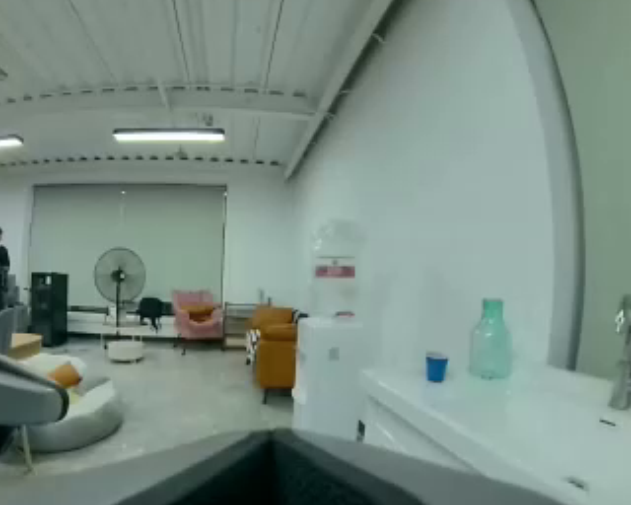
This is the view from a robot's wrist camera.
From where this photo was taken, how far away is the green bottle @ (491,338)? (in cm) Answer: ~83.4 cm
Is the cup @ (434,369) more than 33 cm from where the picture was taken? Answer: yes
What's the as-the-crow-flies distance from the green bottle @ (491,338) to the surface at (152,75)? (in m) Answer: ~3.283 m
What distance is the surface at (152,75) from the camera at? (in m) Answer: ~2.432 m
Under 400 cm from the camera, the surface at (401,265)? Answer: yes
